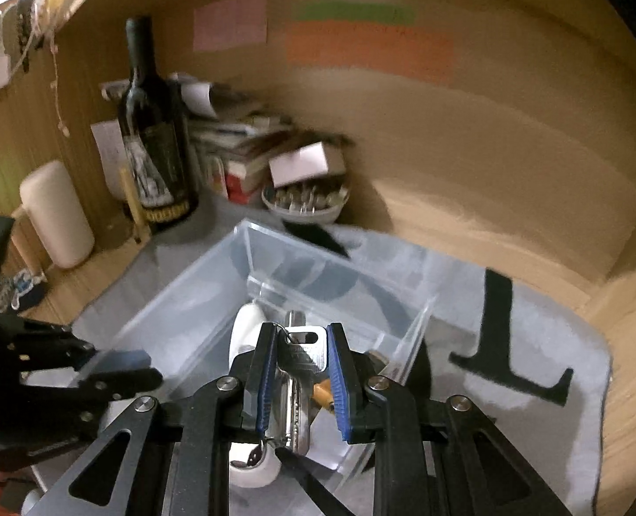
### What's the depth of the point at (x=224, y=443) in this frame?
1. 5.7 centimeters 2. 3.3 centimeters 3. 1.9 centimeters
1. 5.7 centimeters

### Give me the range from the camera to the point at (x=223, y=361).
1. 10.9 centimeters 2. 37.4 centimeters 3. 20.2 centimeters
3. 20.2 centimeters

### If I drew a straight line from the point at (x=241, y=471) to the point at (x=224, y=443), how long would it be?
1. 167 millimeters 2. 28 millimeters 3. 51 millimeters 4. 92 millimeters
4. 92 millimeters

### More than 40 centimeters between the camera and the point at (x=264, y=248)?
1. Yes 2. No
2. No

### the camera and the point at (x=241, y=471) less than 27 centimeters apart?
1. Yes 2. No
1. Yes

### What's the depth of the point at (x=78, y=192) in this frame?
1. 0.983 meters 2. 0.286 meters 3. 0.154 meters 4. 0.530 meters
2. 0.286 meters

